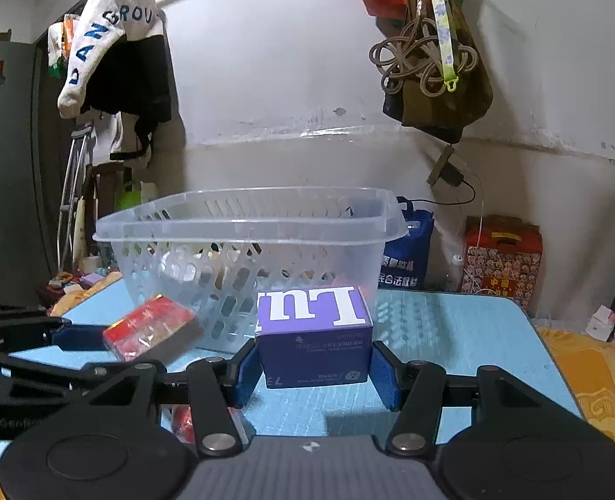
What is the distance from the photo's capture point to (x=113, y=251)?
0.875 feet

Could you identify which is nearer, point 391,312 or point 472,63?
point 391,312

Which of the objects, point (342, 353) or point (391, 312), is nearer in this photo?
point (342, 353)

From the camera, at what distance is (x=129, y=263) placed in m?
0.268

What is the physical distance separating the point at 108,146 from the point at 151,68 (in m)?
0.528

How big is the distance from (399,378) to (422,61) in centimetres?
77.6

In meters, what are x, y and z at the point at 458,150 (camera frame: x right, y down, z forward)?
(0.454, -0.308, 0.876)

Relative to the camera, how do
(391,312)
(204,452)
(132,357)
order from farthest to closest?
1. (391,312)
2. (132,357)
3. (204,452)

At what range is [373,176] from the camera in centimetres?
99.2

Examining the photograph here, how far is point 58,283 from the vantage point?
109.8 cm

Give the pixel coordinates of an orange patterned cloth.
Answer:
(602,397)

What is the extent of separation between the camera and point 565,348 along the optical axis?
53.5cm

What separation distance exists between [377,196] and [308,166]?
73.1cm

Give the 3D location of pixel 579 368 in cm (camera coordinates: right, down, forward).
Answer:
(55.3, 23.1, 44.9)

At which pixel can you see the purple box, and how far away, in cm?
(316,338), 12.4 cm

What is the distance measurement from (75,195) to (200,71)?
0.936 metres

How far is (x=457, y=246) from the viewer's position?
3.146 feet

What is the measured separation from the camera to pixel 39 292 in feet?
3.532

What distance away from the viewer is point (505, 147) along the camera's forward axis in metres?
0.822
